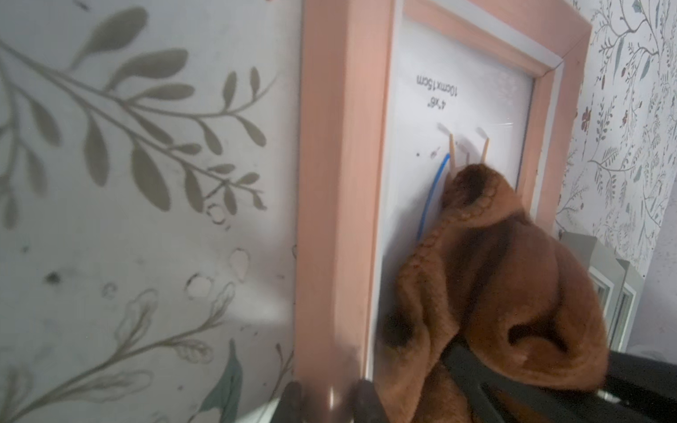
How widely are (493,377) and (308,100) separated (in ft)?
0.35

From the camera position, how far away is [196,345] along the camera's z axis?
0.255 feet

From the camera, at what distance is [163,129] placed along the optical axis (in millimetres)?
68

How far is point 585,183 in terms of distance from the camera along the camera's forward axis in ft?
0.84

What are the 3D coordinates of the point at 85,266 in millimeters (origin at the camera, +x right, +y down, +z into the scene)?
(-54, 11, 63)

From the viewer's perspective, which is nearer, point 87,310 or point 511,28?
point 87,310

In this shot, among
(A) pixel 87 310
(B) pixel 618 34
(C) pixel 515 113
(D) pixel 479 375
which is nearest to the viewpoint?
(A) pixel 87 310

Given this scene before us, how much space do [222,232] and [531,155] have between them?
15.9 centimetres

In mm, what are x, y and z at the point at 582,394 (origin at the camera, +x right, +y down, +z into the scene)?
(80, 56, 95)

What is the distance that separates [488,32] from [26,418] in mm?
172

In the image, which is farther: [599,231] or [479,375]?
[599,231]

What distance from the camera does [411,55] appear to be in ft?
0.34

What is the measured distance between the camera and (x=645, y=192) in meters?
0.39

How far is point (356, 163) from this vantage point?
0.08m

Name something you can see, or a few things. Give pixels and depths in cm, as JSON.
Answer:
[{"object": "cloth", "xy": [507, 285], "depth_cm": 10.7}]

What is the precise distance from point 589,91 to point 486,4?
0.18m

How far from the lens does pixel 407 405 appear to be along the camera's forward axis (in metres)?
0.11

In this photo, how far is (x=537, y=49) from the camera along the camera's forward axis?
141 millimetres
